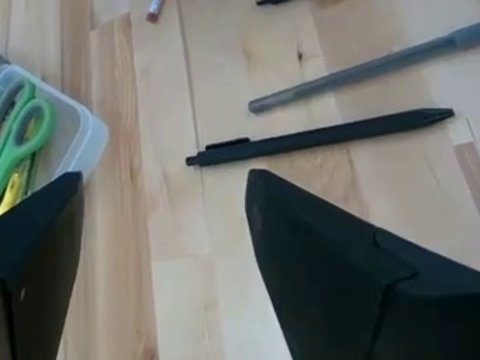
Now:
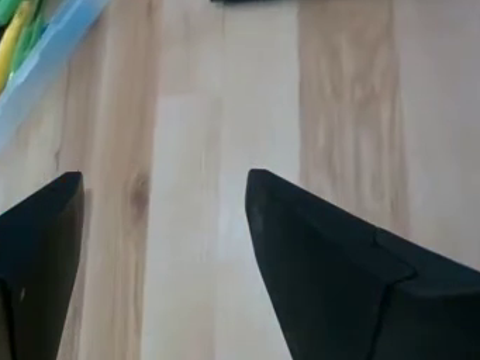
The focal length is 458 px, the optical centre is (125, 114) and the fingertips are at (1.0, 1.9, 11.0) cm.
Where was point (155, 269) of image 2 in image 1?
out of view
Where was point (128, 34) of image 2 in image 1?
[115, 199]
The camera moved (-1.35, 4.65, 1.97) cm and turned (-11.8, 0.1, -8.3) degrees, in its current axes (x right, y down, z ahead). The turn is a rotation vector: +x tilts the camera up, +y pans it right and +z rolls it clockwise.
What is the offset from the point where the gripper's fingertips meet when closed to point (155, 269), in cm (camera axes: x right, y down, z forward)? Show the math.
In image 1: out of view, so can't triangulate
Estimated depth ≈ 26.2 cm
Right of the camera = (x - centre x) · depth / focal length = (155 - 125) · 26.2 / 458 = 1.7 cm
Down from the camera = (y - centre y) · depth / focal length = (269 - 114) · 26.2 / 458 = 8.9 cm
Offset = (right, down, depth) - fingertips = (1.7, 8.9, 26.2) - (1.0, 1.9, 11.0) = (0.7, 7.0, 15.2) cm
Between the fingers? no
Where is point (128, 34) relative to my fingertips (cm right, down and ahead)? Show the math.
In image 1: (115, 199)
Lens distortion: small
With the camera's turn undone = (115, 199) rotated by (11.8, -0.1, 8.3) degrees = (109, 102)
Parallax in y = 102 - 34 = 68 px
Pixels from centre = 102 - 114 = -12 px
Depth = (focal length · move down - pixels from centre · move ahead) / parallax = (458 · 4.65 - (-12) · 1.97) / 68 = (2129.7 - (-23.64)) / 68 = 2153.34 / 68 = 31.7 cm
Right of the camera = (x - centre x) · depth / focal length = (128 - 125) · 31.7 / 458 = 0.2 cm
Down from the camera = (y - centre y) · depth / focal length = (34 - 114) · 31.7 / 458 = -5.5 cm
Offset = (right, down, depth) - fingertips = (0.2, -5.5, 31.7) - (1.0, 1.9, 11.0) = (-0.8, -7.4, 20.7) cm
Between the fingers? no
